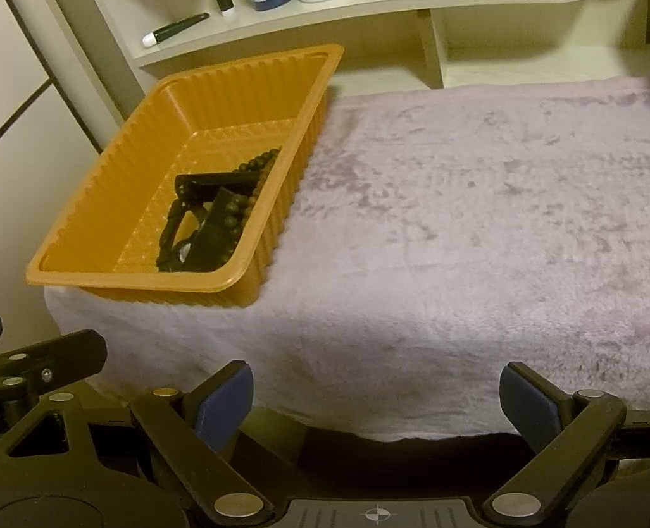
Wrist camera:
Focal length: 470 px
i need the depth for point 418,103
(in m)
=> 0.409 m
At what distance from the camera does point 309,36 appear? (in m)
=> 0.490 m
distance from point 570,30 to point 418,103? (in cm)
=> 20.0 cm
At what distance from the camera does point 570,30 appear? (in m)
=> 0.409 m
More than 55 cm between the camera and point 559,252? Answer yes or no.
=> no
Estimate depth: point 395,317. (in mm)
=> 281 mm
